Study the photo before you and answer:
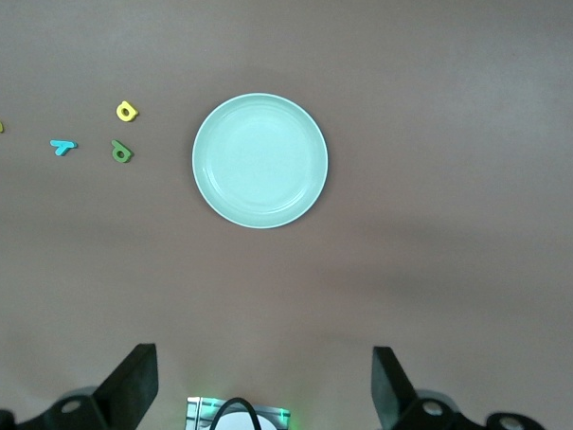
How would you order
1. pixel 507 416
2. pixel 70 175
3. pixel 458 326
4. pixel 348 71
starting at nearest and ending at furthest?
pixel 507 416, pixel 348 71, pixel 70 175, pixel 458 326

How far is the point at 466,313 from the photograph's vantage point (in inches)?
25.08

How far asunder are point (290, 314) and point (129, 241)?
29.8 cm

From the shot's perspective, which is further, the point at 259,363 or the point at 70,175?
the point at 259,363

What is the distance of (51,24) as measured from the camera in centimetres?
51.7

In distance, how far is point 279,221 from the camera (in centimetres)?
57.5

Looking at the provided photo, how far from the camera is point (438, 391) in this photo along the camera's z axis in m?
0.682

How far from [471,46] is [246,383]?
67.1 cm

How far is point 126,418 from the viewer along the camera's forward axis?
0.399 ft

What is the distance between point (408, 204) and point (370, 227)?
0.071m

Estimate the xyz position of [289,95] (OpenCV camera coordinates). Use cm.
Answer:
(0.4, -17.6, 54.1)

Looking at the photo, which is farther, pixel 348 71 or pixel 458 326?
pixel 458 326

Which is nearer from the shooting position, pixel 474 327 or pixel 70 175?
pixel 70 175

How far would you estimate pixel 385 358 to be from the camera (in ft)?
0.432

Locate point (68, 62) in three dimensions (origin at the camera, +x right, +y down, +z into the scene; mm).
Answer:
(-312, -219, 529)

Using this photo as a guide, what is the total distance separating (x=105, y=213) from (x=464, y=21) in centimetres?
61.1

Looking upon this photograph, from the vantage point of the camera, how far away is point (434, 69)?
1.738ft

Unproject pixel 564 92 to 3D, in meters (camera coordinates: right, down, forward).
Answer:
(0.414, -0.182, 0.536)

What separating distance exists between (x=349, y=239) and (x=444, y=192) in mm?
168

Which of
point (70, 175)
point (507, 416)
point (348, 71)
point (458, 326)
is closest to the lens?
point (507, 416)

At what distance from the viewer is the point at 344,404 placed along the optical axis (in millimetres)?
692

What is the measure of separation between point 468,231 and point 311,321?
0.306 metres

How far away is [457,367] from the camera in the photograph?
667 mm
